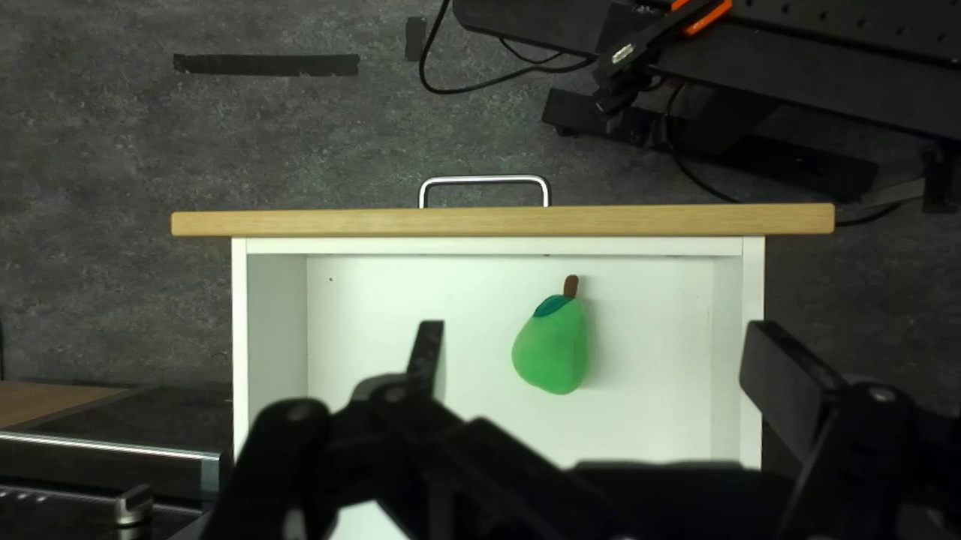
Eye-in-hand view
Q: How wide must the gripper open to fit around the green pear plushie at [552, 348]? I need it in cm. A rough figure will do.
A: 5
